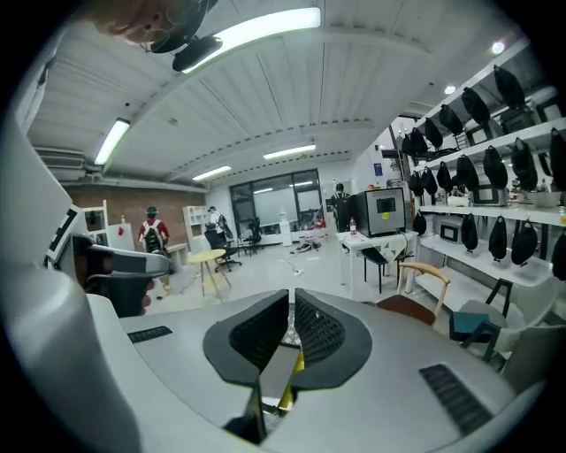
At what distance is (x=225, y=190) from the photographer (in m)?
4.686

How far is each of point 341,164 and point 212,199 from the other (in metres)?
4.893

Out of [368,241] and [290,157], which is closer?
[368,241]

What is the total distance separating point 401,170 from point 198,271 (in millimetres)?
7123

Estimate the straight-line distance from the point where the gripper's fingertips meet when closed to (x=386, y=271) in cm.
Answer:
217.4

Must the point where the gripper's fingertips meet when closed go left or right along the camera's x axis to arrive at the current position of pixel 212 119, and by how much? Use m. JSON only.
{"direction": "left", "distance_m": 1.242}

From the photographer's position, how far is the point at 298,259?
3005 millimetres

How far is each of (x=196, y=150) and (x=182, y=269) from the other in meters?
3.168

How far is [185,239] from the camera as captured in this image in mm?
3675

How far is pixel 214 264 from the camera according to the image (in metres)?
3.151

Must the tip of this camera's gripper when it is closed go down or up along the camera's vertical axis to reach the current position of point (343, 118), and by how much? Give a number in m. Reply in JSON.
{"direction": "up", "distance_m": 2.225}

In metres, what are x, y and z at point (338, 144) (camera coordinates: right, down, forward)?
(1.410, -2.275, 3.291)

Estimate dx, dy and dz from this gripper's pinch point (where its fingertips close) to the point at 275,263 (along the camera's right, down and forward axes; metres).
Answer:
(-0.284, 0.825, 2.928)

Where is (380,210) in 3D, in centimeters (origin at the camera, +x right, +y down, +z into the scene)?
(90.0, -15.0, 114.3)

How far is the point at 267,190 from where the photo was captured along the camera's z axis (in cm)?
472.6

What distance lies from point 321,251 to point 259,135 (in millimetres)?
3037

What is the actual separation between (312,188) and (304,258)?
100.27 inches

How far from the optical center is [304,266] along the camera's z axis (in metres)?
2.591

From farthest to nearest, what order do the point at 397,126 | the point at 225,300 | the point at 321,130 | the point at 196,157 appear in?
the point at 397,126 > the point at 196,157 > the point at 321,130 > the point at 225,300

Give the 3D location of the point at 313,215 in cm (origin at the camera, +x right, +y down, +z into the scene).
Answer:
(88.3, -35.0, 456.0)

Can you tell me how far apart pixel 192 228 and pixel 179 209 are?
2.465ft

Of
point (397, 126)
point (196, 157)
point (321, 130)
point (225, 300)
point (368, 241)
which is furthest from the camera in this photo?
point (397, 126)

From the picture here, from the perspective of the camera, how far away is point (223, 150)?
268.9 centimetres

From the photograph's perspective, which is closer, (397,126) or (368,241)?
(368,241)

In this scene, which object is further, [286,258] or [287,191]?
[287,191]

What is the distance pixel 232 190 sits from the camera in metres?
4.864

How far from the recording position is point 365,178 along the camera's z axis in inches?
154.06
